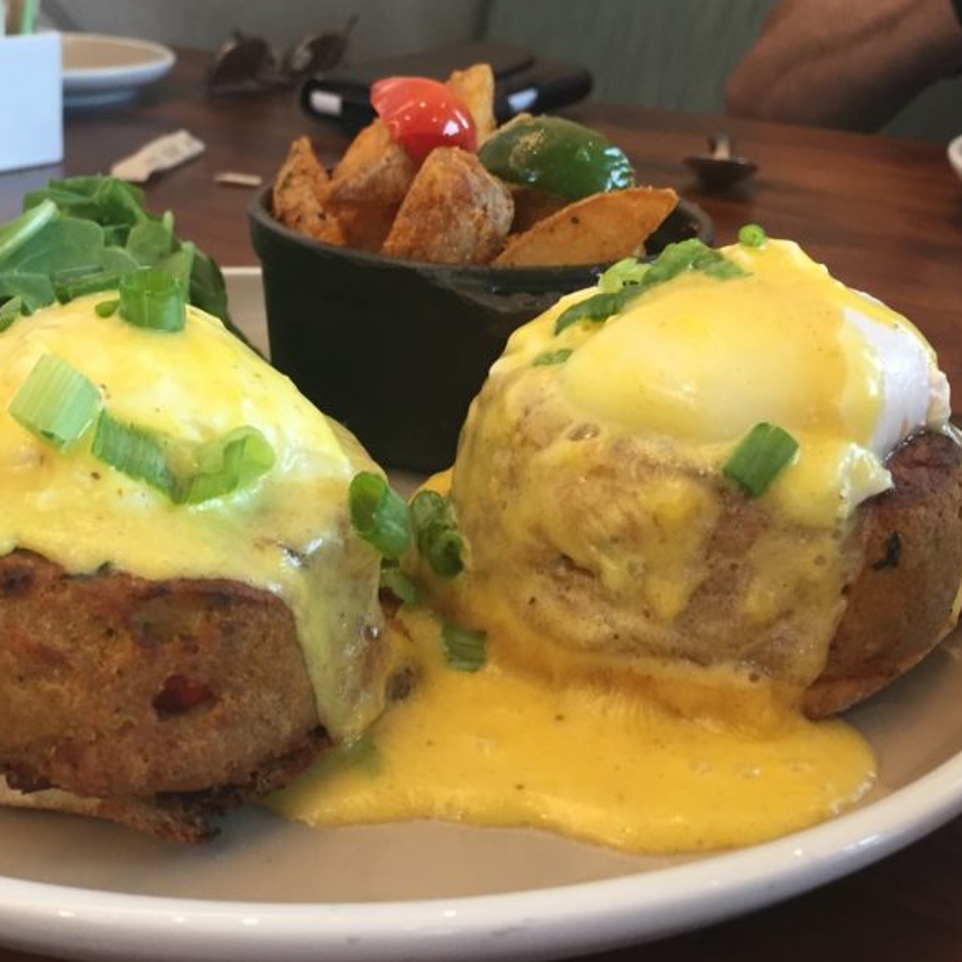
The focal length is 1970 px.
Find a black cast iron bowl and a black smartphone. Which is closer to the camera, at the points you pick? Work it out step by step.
Black cast iron bowl: at (403, 330), depth: about 40.8 cm
Black smartphone: at (436, 64), depth: about 75.1 cm
Comparison: 40.8 < 75.1
Closer to the camera: black cast iron bowl
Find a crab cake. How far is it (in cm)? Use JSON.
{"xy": [99, 579], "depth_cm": 29.6}
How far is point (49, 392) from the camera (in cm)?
30.9
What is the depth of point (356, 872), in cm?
29.5
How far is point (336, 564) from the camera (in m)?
0.32
